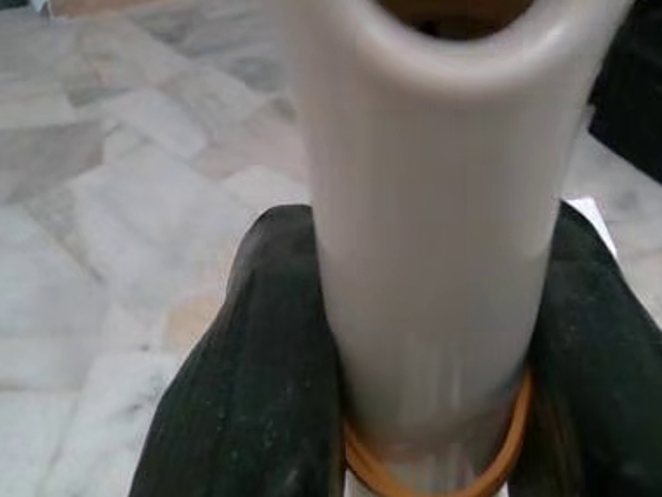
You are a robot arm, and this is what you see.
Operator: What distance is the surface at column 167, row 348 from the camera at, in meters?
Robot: 1.077 meters
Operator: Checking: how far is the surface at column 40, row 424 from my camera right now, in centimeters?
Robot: 98.9 centimeters
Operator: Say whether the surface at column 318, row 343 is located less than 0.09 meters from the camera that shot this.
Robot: Yes
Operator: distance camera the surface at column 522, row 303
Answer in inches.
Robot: 2.4 inches
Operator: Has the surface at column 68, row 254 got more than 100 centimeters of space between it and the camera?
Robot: Yes
